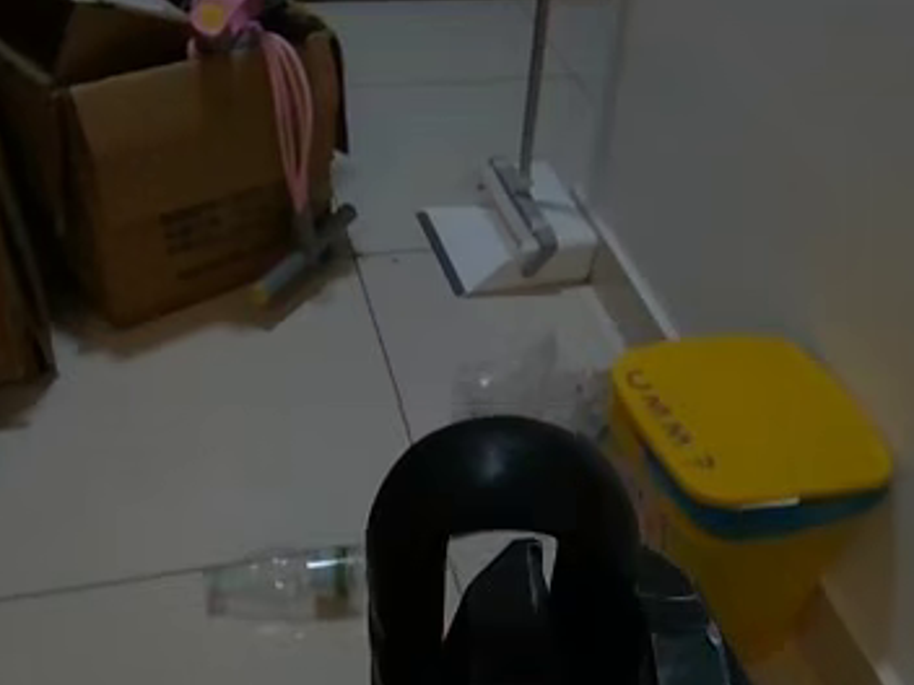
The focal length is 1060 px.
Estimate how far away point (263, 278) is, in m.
1.284
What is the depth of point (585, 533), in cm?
8.8
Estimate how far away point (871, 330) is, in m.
0.926
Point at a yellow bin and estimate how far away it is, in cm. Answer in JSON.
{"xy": [756, 465], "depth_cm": 89.0}
